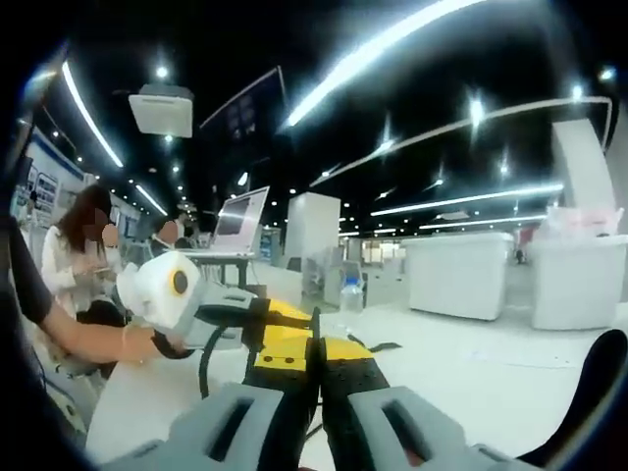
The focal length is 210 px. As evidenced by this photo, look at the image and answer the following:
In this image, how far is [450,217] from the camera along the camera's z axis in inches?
189.93

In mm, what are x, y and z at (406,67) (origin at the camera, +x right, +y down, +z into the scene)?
(933, -1889, 1603)

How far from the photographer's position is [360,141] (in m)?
3.251

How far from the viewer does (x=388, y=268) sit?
3129mm

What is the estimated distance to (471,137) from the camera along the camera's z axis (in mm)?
2466

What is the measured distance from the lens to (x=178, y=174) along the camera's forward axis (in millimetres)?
3898

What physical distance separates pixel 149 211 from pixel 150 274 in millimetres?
6336

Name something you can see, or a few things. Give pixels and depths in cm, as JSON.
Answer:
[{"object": "laptop", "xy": [246, 221], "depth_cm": 72.2}]

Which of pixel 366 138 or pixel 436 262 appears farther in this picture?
pixel 366 138

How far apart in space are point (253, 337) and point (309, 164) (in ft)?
14.176

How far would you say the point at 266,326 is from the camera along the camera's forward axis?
0.627 feet

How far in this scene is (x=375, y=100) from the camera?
2.275 meters

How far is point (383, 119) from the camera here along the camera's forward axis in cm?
261.1

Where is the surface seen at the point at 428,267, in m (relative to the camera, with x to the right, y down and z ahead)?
(0.373, 0.111, 0.666)

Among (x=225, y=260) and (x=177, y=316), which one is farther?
(x=225, y=260)

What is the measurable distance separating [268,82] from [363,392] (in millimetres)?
824

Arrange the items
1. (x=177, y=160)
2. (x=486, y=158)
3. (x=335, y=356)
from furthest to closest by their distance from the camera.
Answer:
(x=177, y=160) → (x=486, y=158) → (x=335, y=356)

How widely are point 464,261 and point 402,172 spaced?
13.207 feet
